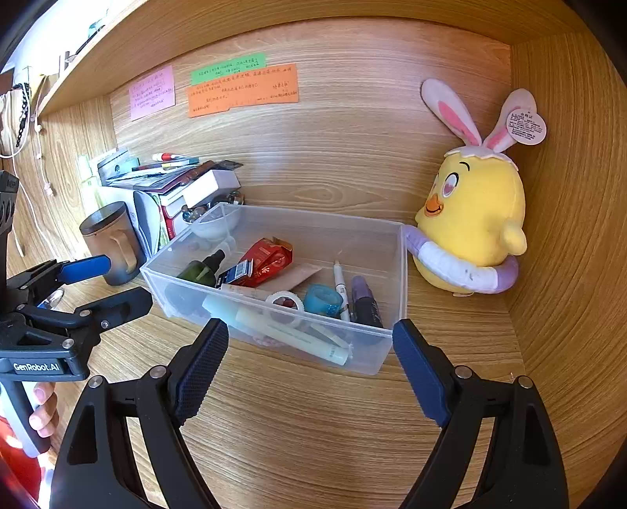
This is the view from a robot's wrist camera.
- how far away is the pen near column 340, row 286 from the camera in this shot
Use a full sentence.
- Along the camera's viewing axis, the pen near column 340, row 286 is 27.7 cm out.
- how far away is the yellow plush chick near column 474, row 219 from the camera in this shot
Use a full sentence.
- Along the camera's viewing axis, the yellow plush chick near column 474, row 219 is 19.4 cm out.
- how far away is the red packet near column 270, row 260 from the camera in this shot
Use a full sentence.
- Along the camera's viewing axis, the red packet near column 270, row 260 is 27.4 cm out.
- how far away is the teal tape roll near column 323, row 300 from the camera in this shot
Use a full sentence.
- Along the camera's viewing axis, the teal tape roll near column 323, row 300 is 24.1 cm out.
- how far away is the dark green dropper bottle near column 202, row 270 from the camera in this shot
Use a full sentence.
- Along the camera's viewing axis, the dark green dropper bottle near column 202, row 270 is 27.9 cm out.
